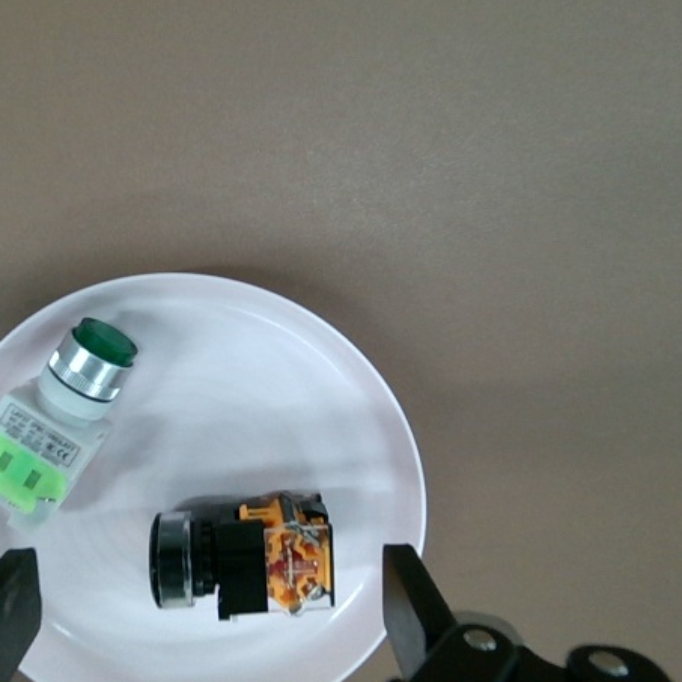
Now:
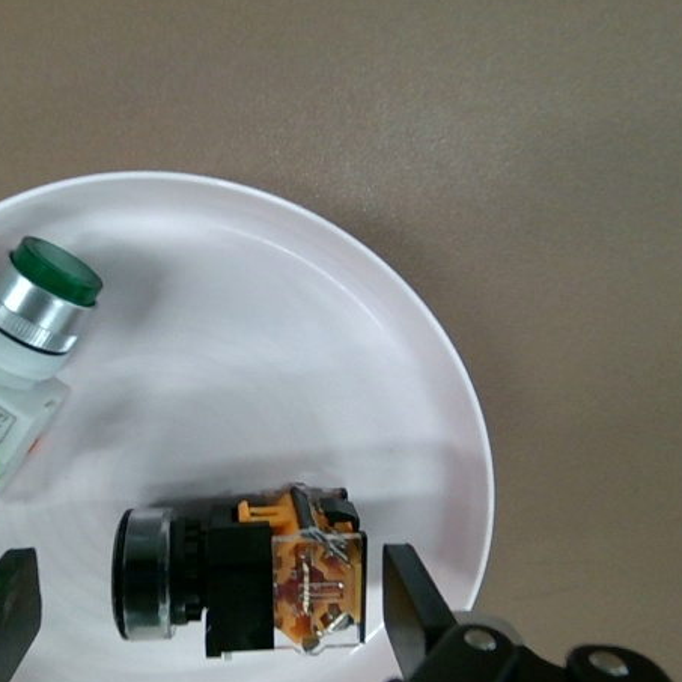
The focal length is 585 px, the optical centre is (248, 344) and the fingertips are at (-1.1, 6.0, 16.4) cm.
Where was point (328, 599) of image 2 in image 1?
[307, 575]
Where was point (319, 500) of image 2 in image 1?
[300, 503]
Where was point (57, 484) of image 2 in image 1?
[104, 494]
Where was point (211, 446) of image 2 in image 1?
[218, 463]
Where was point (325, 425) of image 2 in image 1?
[302, 446]
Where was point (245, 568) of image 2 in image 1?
[245, 553]
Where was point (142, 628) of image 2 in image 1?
[172, 599]
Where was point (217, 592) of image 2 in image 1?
[225, 571]
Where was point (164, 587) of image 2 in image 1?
[187, 569]
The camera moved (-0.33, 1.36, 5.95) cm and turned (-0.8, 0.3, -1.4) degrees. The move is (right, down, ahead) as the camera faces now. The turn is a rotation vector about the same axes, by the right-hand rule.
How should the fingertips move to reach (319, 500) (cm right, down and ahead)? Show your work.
In image 1: (300, 503)
Lens distortion: small
Without the rotation = (300, 503) rotated by (0.8, -0.3, 1.4) degrees = (293, 495)
Parallax in x = 293 - 319 = -26 px
Pixels from centre = 293 - 248 = 45 px
Depth = (focal length * move right - pixels from centre * move ahead) / parallax = (585 * (-0.33) - 45 * 5.95) / (-26) = (-193.05 - 267.75) / (-26) = -460.8 / (-26) = 17.7 cm
Right of the camera = (x - centre x) * depth / focal length = (319 - 248) * 17.7 / 585 = 2.1 cm
Down from the camera = (y - centre y) * depth / focal length = (500 - 344) * 17.7 / 585 = 4.7 cm
From the fingertips = (right, down, depth) - fingertips = (2.1, 4.7, 17.7) - (-1.1, 6.0, 16.4) = (3.2, -1.3, 1.3) cm
Between the fingers? maybe
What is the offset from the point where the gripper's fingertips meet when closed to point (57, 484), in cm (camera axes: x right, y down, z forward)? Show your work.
In image 1: (104, 494)
Lens distortion: small
Without the rotation = (104, 494) rotated by (0.8, -0.3, 1.4) degrees = (98, 482)
Parallax in x = 98 - 57 = 41 px
Pixels from centre = 98 - 248 = -150 px
Depth = (focal length * move right - pixels from centre * move ahead) / parallax = (585 * (-0.33) - (-150) * 5.95) / 41 = (-193.05 - (-892.5)) / 41 = 699.45 / 41 = 17.1 cm
Right of the camera = (x - centre x) * depth / focal length = (57 - 248) * 17.1 / 585 = -5.6 cm
Down from the camera = (y - centre y) * depth / focal length = (484 - 344) * 17.1 / 585 = 4.1 cm
From the fingertips = (right, down, depth) - fingertips = (-5.6, 4.1, 17.1) - (-1.1, 6.0, 16.4) = (-4.5, -1.9, 0.7) cm
Between the fingers? no
